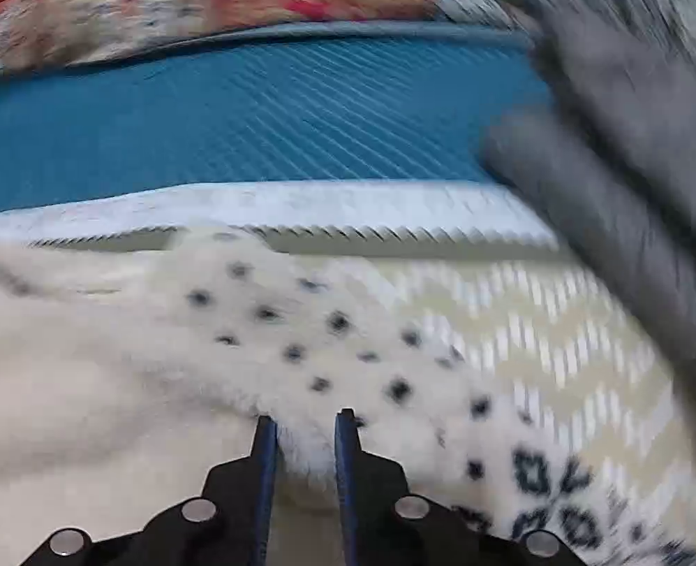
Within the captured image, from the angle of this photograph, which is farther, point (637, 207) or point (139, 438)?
point (637, 207)

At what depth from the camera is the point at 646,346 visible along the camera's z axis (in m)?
0.163

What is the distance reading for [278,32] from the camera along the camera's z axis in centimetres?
40.2

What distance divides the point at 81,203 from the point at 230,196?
13.2 centimetres

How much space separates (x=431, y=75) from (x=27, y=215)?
0.360 meters

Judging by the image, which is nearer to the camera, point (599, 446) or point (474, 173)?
point (599, 446)

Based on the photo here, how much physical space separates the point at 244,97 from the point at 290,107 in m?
0.052

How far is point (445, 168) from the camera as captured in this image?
25.0 centimetres

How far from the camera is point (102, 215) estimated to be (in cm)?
26.0

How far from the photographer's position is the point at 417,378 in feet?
0.452

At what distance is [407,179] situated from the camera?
245mm

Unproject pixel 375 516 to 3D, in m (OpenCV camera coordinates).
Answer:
(0.006, 0.046, 0.076)

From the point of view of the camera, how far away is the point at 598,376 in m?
0.158

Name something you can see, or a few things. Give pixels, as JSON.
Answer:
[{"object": "grey garment", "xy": [685, 182]}]

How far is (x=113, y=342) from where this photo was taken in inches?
5.49

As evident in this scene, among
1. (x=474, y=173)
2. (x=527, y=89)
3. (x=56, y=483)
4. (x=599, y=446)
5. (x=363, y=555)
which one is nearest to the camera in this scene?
(x=363, y=555)

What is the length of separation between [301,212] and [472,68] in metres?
0.225

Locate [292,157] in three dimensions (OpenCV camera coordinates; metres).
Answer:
(-0.035, -0.082, 0.270)
